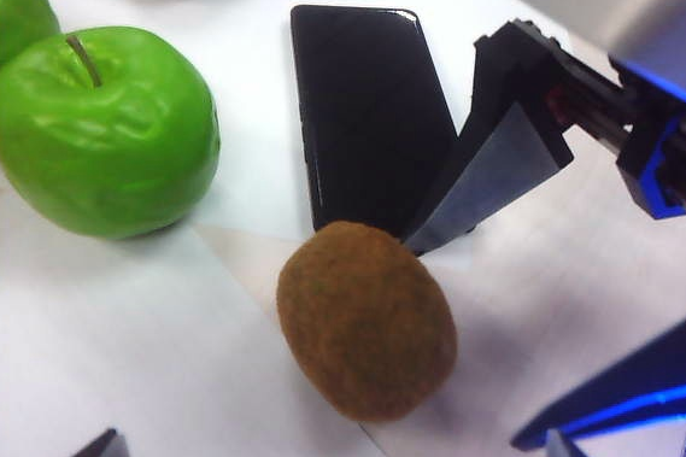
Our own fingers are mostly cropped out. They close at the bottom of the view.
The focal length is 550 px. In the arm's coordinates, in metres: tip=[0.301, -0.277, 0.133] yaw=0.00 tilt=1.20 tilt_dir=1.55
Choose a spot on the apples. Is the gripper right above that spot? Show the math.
Apples: at (104, 128)
Where the gripper would land: below the image
Error right in the image: about -0.084 m
Error up in the image: about 0.106 m
Image right, in the arm's axes = (cos(yaw), sin(yaw)) = (cos(0.00), sin(0.00)) = (1.000, 0.000)
Image up, in the arm's axes = (-sin(yaw), cos(yaw)) = (0.000, 1.000)
Move = error right * image right + error up * image up = -0.084 * (1.000, 0.000) + 0.106 * (0.000, 1.000) = (-0.084, 0.106) m
Goal = tip + move = (0.301, -0.277) + (-0.084, 0.106) = (0.217, -0.171) m
Distance to move = sqrt((-0.084)^2 + 0.106^2) = 0.135 m
Lined up (within 0.02 m)? 0.135 >= 0.02, so no
